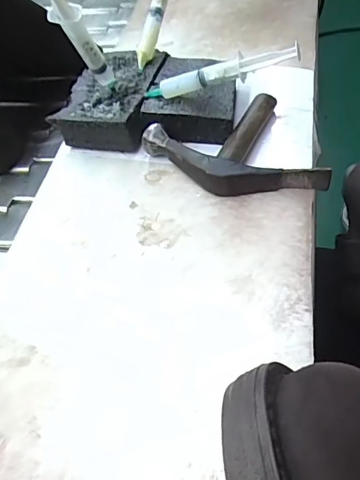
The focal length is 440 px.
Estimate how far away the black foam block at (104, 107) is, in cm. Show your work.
Endpoints: (47, 119), (167, 54)
Real size ≈ 13.9 cm
Size in the image = √((167 - 47)² + (119 - 54)²) = 136 px
Depth = focal length × real size / size in the image = 440 × 13.9 / 136 = 45.0 cm
